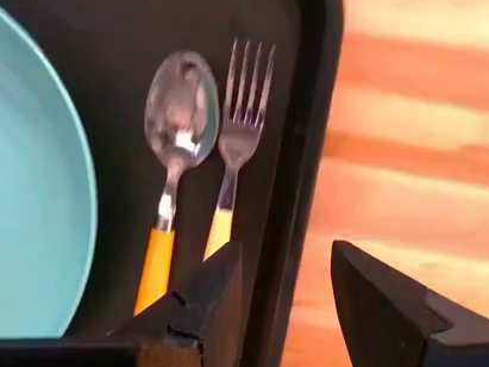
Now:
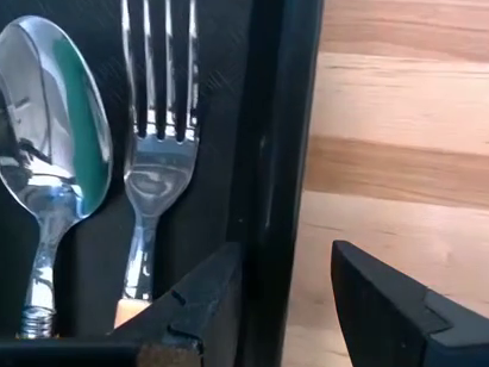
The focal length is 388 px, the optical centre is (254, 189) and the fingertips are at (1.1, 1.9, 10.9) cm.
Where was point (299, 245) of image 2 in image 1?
[318, 186]
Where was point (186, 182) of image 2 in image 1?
[254, 149]
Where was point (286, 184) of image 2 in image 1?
[312, 155]
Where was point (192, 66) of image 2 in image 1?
[265, 87]
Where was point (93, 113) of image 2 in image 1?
[212, 109]
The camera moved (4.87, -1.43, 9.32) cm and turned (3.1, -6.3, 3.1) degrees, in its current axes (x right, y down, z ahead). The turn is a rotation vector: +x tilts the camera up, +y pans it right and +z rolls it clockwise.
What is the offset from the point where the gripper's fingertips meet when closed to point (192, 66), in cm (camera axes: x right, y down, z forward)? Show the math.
In image 1: (265, 87)
Lens distortion: small
With the camera's turn undone = (265, 87) rotated by (-3.1, 6.3, -3.1) degrees = (303, 107)
Shift in x = 303 - 192 = 111 px
Pixels from centre = 303 - 254 = 49 px
Depth = (focal length × move right - pixels from centre × move ahead) / shift = (388 × 4.87 - 49 × 9.32) / 111 = (1889.56 - 456.68) / 111 = 1432.88 / 111 = 12.9 cm
Right of the camera = (x - centre x) × depth / focal length = (192 - 254) × 12.9 / 388 = -2.1 cm
Down from the camera = (y - centre y) × depth / focal length = (66 - 189) × 12.9 / 388 = -4.1 cm
From the fingertips = (right, down, depth) - fingertips = (-2.1, -4.1, 12.9) - (1.1, 1.9, 10.9) = (-3.2, -6.0, 2.0) cm
If I closed now, would that point be between the fingertips? no
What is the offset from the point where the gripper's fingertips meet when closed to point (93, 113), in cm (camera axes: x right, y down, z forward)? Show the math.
In image 1: (212, 109)
Lens distortion: small
With the camera's turn undone = (212, 109) rotated by (-3.1, 6.3, -3.1) degrees = (251, 132)
Shift in x = 251 - 93 = 158 px
Pixels from centre = 251 - 254 = -3 px
Depth = (focal length × move right - pixels from centre × move ahead) / shift = (388 × 4.87 - (-3) × 9.32) / 158 = (1889.56 - (-27.96)) / 158 = 1917.52 / 158 = 12.1 cm
Right of the camera = (x - centre x) × depth / focal length = (93 - 254) × 12.1 / 388 = -5.0 cm
Down from the camera = (y - centre y) × depth / focal length = (113 - 189) × 12.1 / 388 = -2.4 cm
From the fingertips = (right, down, depth) - fingertips = (-5.0, -2.4, 12.1) - (1.1, 1.9, 10.9) = (-6.1, -4.3, 1.2) cm
If I closed now, would that point be between the fingertips? no
